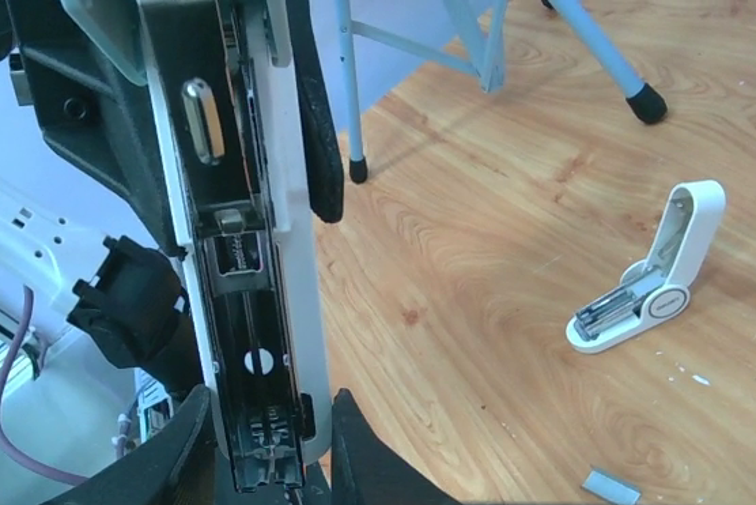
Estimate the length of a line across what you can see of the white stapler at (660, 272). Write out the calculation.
True span ~ 10.5 cm
Endpoints: (598, 352), (723, 191)
Span in the image = sqrt((723 - 598)**2 + (352 - 191)**2) = 204 px
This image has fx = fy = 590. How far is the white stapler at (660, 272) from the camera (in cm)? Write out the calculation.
Distance from the camera = focal length * true span / span in the image = 590 * 10.5 / 204 = 30.4 cm
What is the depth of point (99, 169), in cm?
14.7
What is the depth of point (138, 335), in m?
0.471
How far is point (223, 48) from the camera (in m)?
0.102
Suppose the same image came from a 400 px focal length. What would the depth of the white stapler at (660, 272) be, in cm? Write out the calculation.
Distance from the camera = focal length * true span / span in the image = 400 * 10.5 / 204 = 20.6 cm
